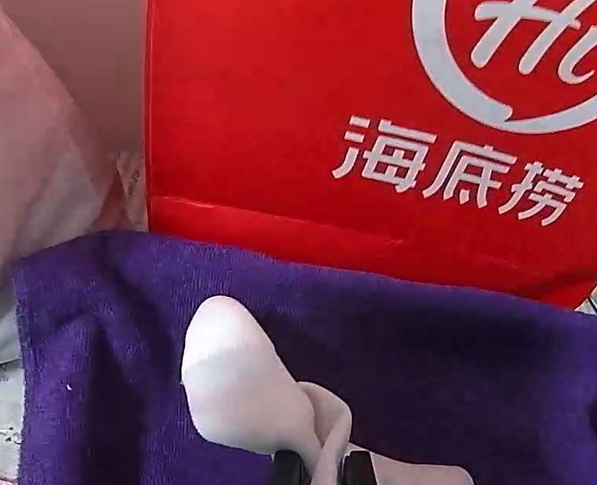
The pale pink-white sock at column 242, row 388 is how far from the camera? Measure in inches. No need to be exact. It's roughly 5 inches from the lens.
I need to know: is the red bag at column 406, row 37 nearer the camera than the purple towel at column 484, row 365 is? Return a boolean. true
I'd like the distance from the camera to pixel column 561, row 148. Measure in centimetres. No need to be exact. I'd say 15 centimetres.
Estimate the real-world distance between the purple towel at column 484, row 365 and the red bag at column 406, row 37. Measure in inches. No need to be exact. That's roughly 6 inches.
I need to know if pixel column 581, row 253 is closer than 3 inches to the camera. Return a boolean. false
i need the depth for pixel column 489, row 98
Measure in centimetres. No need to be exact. Close to 14 centimetres.
